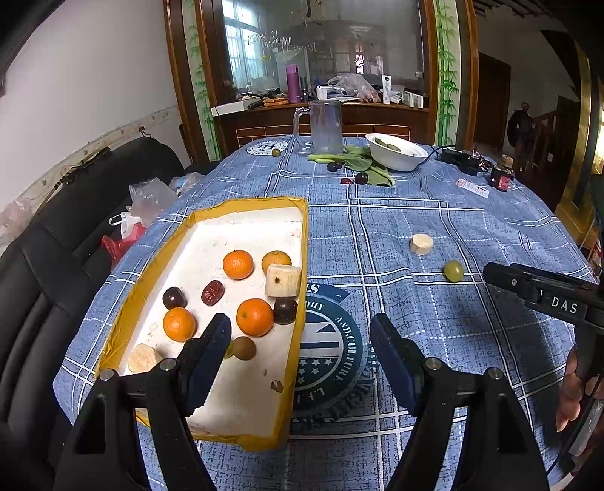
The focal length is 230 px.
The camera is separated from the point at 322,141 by 51.1 cm.
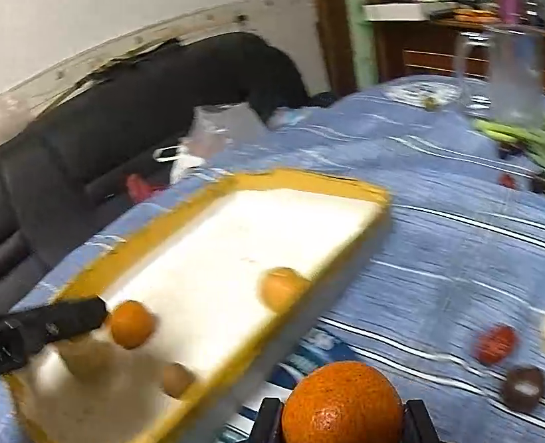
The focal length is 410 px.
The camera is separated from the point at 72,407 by 24.6 cm.
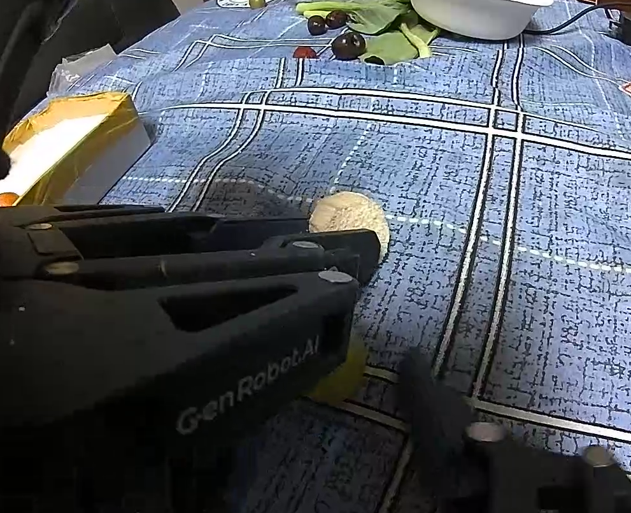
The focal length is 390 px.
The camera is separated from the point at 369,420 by 11.6 cm.
